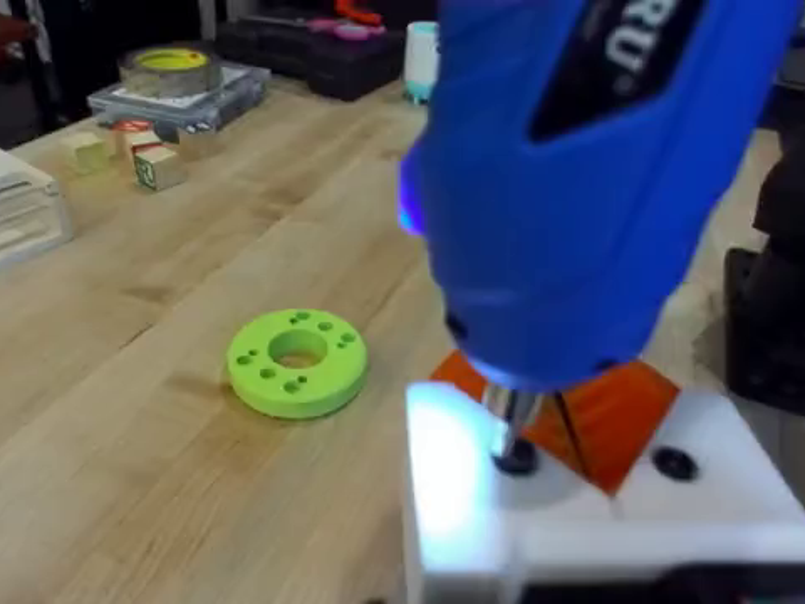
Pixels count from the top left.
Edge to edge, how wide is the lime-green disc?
About 8.6 cm.
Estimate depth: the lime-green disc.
About 41.0 cm.
